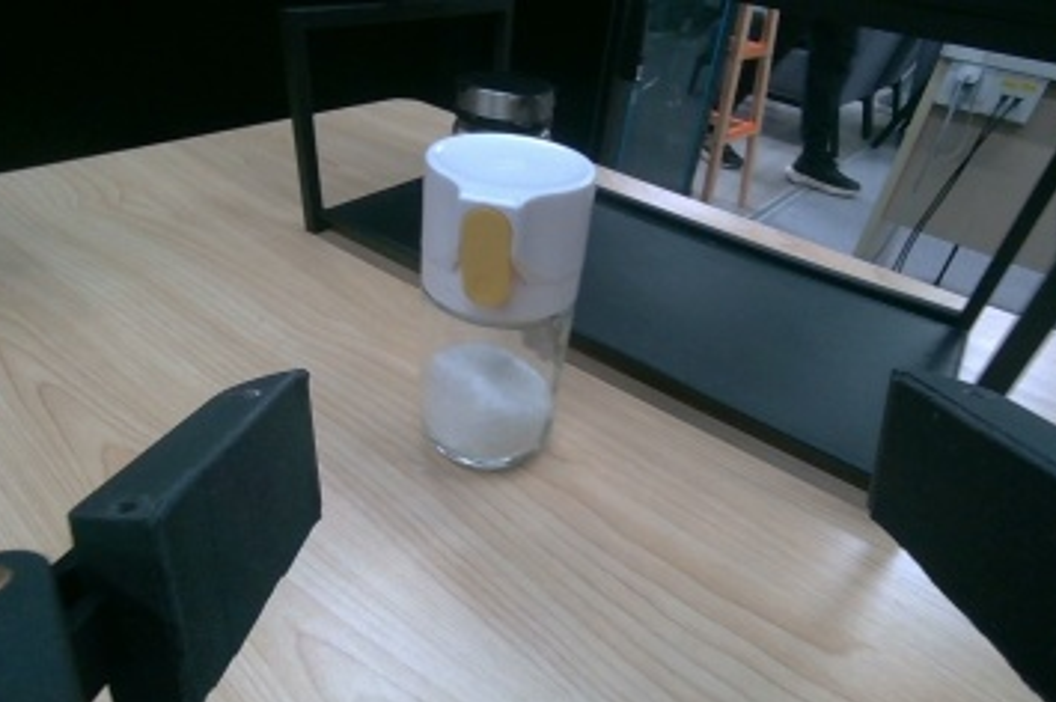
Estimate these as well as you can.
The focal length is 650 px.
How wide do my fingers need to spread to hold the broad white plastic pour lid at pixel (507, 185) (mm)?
56mm
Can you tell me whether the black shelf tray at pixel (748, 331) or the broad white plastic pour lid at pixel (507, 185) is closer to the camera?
the broad white plastic pour lid
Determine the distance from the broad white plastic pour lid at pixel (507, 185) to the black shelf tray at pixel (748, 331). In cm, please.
22.1cm
